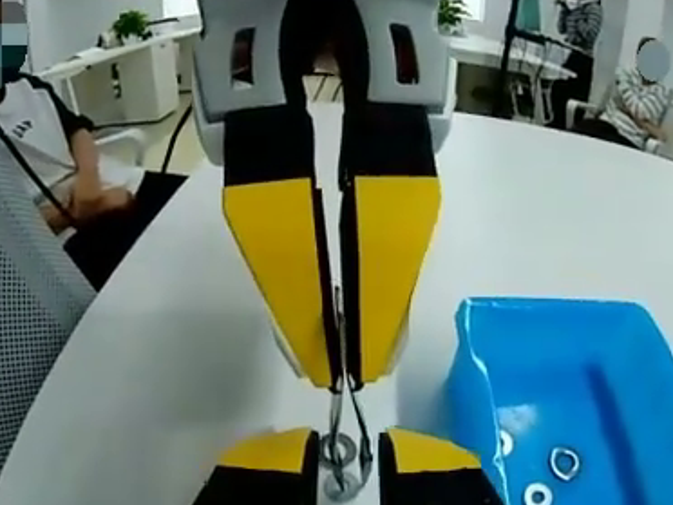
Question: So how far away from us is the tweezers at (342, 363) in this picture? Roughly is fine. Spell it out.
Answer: three inches

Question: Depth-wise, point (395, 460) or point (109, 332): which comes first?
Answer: point (395, 460)

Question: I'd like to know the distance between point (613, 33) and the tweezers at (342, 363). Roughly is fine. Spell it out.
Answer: one hundred eighty-eight inches

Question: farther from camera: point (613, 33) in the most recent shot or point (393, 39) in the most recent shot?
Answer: point (613, 33) in the most recent shot

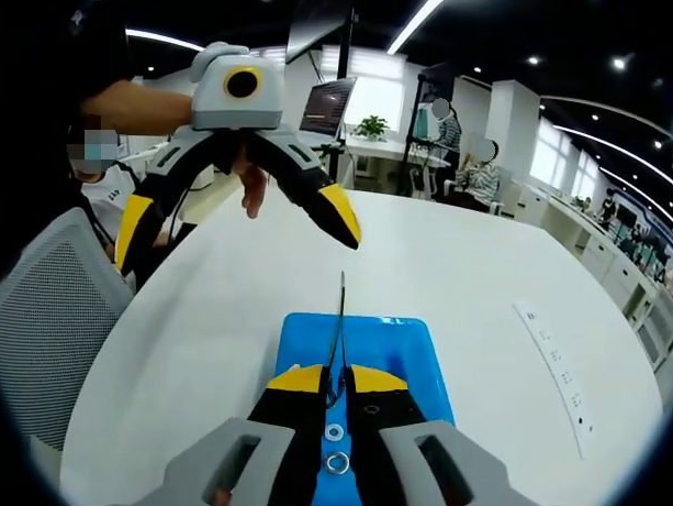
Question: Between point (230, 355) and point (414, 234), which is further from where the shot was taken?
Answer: point (414, 234)

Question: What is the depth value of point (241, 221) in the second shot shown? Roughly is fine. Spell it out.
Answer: seventeen inches

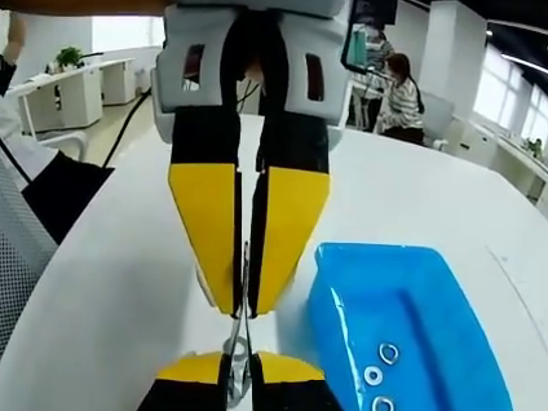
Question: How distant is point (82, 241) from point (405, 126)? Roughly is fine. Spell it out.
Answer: eighty-eight inches

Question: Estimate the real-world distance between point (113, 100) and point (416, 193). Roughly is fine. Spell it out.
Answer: one hundred sixty-four inches

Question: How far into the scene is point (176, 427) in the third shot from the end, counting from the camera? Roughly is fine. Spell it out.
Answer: seven inches

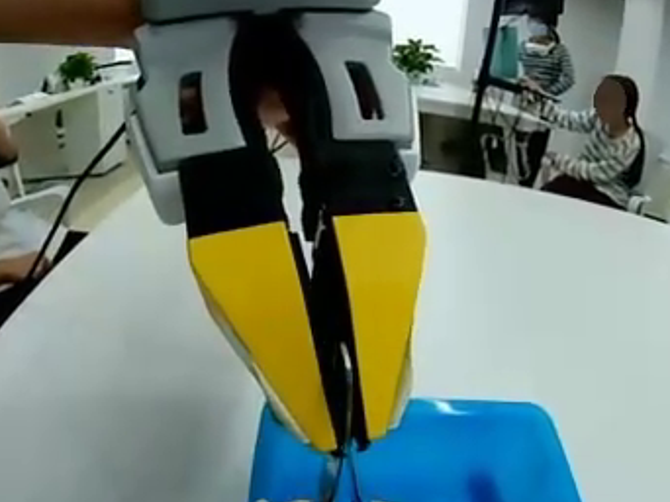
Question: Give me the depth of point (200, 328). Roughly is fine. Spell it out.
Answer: eleven inches

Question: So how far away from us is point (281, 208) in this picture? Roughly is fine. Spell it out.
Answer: three inches

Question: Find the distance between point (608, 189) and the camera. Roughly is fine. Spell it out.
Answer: sixty-seven inches

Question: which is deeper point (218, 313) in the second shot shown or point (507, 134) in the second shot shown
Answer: point (507, 134) in the second shot shown

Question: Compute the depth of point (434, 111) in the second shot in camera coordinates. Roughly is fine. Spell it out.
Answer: fifty-six inches

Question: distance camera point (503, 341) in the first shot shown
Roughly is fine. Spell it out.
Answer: seven inches

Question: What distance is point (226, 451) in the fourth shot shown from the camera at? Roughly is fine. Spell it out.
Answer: seven inches

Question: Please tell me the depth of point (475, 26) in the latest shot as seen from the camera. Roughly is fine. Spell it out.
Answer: one hundred thirty-nine inches

